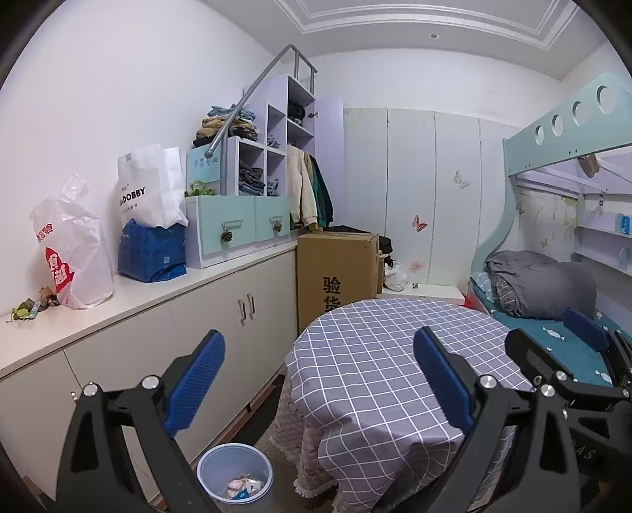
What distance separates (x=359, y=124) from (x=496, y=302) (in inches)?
65.23

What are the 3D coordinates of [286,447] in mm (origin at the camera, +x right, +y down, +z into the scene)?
(-95, 561, 578)

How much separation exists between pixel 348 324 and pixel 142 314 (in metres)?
0.561

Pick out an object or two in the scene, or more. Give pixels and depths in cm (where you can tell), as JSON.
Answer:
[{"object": "cardboard box", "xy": [335, 273], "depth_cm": 133.4}, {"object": "counter", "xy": [190, 283], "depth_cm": 71.3}, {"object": "pale blue trash bin", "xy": [235, 478]}]

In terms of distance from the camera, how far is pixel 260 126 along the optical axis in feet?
3.857

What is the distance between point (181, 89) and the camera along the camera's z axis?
89.6 centimetres

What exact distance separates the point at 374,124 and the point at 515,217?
1.362m

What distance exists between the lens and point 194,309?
0.720 metres

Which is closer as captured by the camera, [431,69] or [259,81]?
[259,81]

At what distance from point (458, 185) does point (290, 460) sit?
1.961m

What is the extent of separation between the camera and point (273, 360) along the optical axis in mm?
1250

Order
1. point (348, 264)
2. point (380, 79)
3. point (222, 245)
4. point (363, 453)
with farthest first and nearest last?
point (380, 79) → point (348, 264) → point (222, 245) → point (363, 453)

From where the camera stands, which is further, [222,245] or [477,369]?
[222,245]

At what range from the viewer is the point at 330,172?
1823 millimetres

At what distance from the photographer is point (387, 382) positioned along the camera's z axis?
1.224 feet

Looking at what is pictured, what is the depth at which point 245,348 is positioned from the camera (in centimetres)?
99.9

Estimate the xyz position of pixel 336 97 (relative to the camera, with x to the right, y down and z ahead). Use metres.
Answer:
(0.159, -1.359, 1.650)

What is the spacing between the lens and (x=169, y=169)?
2.356 feet
